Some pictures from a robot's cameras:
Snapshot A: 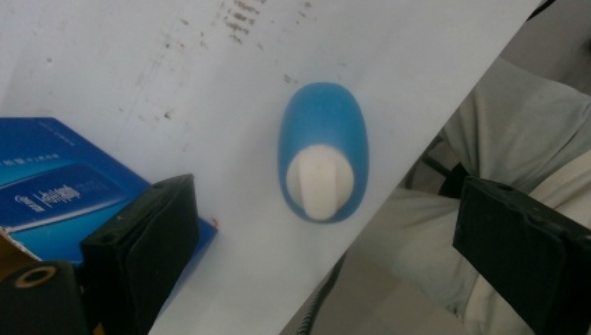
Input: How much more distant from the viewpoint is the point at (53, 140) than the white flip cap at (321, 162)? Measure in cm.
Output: ~18.3 centimeters.
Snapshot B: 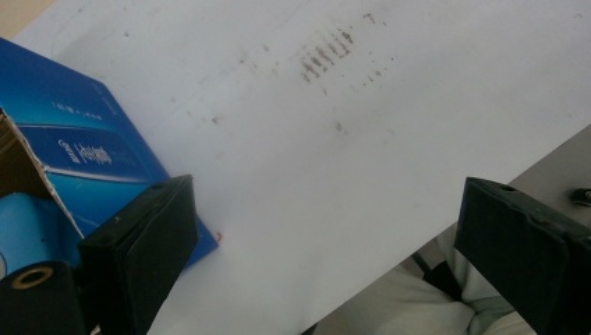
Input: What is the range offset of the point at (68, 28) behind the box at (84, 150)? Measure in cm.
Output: ~12.5 centimeters.
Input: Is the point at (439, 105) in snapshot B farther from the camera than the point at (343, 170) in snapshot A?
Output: Yes.
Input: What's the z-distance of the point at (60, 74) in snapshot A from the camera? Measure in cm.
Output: ~35.2 centimeters.
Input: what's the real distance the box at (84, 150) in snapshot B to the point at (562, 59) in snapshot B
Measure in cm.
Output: ~48.3 centimeters.
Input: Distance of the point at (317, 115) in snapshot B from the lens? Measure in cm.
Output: ~34.7 centimeters.
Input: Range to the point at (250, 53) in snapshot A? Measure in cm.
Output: ~32.1 centimeters.
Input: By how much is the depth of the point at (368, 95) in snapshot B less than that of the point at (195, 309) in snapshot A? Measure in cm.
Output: 5.2 centimeters.
